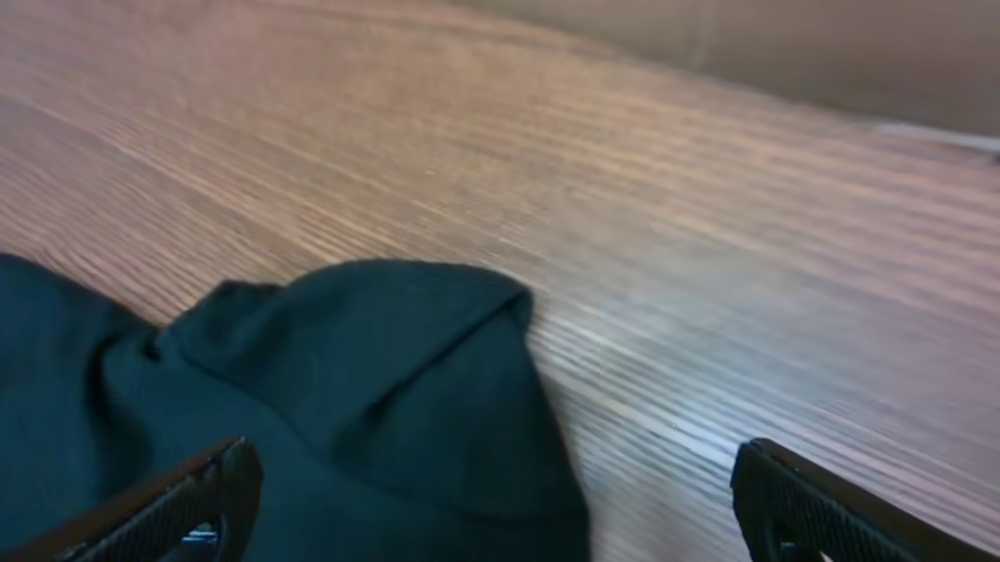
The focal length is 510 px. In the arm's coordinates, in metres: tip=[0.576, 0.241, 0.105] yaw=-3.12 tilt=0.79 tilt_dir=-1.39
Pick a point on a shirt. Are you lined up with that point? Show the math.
Shirt: pixel (375, 375)
Spot straight below the gripper: (537, 463)
Offset right in the picture ≈ -0.062 m
Offset up in the picture ≈ 0.032 m
Picture right, in the arm's axes = (cos(yaw), sin(yaw)) = (cos(-3.12), sin(-3.12)) = (-1.000, -0.022)
Picture up, in the arm's axes = (-sin(yaw), cos(yaw)) = (0.022, -1.000)
Move = offset right * picture right + offset up * picture up = -0.062 * (-1.000, -0.022) + 0.032 * (0.022, -1.000) = (0.063, -0.031) m
Goal = tip + move = (0.576, 0.241) + (0.063, -0.031) = (0.639, 0.210) m
Distance to move = sqrt(0.063^2 + (-0.031)^2) = 0.070 m
Lined up (within 0.02 m)? 0.070 >= 0.02, so no
